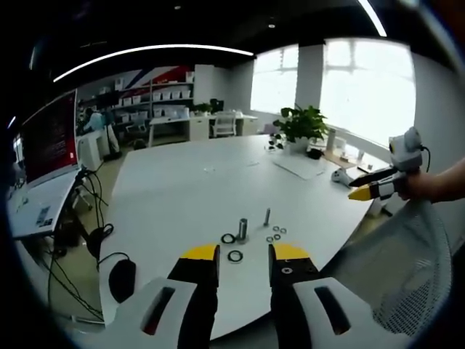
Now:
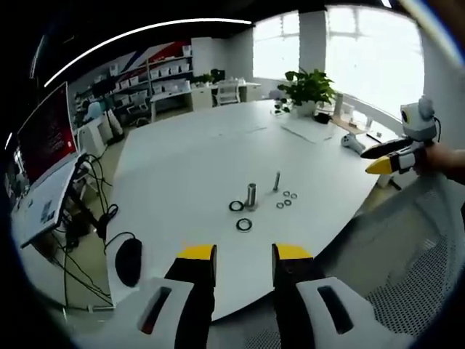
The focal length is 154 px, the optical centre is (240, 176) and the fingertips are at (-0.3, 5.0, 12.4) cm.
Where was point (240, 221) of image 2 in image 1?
[231, 252]
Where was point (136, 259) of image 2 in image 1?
[129, 280]
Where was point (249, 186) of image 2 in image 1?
[241, 221]
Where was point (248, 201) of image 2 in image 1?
[240, 235]
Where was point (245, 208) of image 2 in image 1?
[236, 241]
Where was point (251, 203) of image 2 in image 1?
[242, 237]
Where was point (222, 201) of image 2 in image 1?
[214, 232]
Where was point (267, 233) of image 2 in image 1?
[258, 263]
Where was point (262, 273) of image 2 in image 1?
[255, 297]
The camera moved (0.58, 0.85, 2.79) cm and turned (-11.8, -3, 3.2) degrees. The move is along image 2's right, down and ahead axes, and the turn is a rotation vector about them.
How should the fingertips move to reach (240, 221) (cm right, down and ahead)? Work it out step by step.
Same point in image 1: (231, 252)
Lens distortion: small
With the camera's turn undone = (231, 252) rotated by (11.8, 3, -3.2) degrees = (243, 216)
Disparity in y = 216 - 221 = -5 px, too small to triangulate
Depth by eye ≈ 34.0 cm
Right of the camera ≈ 0.1 cm
Down from the camera ≈ 10.1 cm
Offset = (right, down, depth) - fingertips = (0.1, 10.1, 34.0) - (-0.3, 5.0, 12.4) = (0.4, 5.1, 21.6) cm
Would the fingertips close on that exact spot? no
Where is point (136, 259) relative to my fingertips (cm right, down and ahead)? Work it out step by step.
Same point in image 1: (129, 280)
Lens distortion: too large to triangulate
Depth by eye ≈ 23.1 cm
Right of the camera ≈ -21.7 cm
Down from the camera ≈ 17.4 cm
Offset = (right, down, depth) - fingertips = (-21.7, 17.4, 23.1) - (-0.3, 5.0, 12.4) = (-21.4, 12.4, 10.7) cm
Would the fingertips close on that exact spot? no
